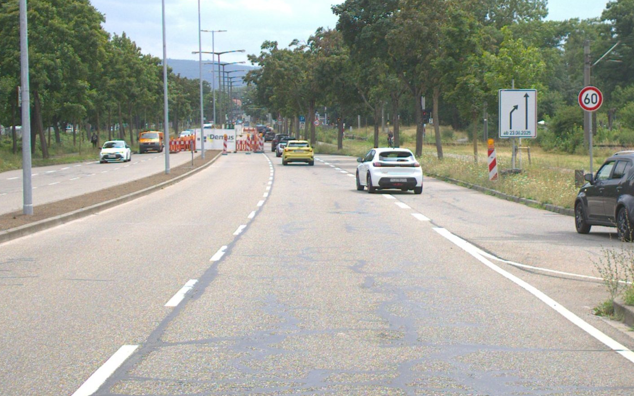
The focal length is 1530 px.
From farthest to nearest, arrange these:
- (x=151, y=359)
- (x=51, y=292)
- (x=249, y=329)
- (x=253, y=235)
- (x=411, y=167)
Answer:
(x=411, y=167) → (x=253, y=235) → (x=51, y=292) → (x=249, y=329) → (x=151, y=359)

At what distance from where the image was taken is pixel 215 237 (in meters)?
25.3

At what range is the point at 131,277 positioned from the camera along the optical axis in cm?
1778

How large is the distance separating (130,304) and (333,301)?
197cm

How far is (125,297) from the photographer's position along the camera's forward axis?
15.5m

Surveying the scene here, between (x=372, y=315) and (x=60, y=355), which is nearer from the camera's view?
(x=60, y=355)

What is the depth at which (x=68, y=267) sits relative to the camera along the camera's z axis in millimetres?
19282

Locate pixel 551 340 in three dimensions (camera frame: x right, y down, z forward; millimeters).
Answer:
(1875, 1136, 12271)

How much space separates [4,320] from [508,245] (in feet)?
40.1

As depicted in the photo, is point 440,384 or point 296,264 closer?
point 440,384

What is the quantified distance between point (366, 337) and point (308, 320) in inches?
49.3

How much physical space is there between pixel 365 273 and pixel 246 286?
2.24 meters

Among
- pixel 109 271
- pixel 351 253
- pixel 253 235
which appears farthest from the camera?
pixel 253 235

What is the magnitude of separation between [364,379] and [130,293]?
628cm

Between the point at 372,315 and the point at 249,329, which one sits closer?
the point at 249,329

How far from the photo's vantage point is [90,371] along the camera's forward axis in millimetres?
10498

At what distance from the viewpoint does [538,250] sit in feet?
76.1

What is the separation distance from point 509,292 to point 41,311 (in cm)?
494

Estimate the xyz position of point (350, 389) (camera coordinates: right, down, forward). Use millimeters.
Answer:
(208, 1197, 9669)

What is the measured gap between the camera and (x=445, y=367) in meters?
10.7

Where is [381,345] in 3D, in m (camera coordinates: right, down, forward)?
(0.50, 1.13, 11.84)

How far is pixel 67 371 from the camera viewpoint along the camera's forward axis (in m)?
10.4

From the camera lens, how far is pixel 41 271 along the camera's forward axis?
60.4 ft
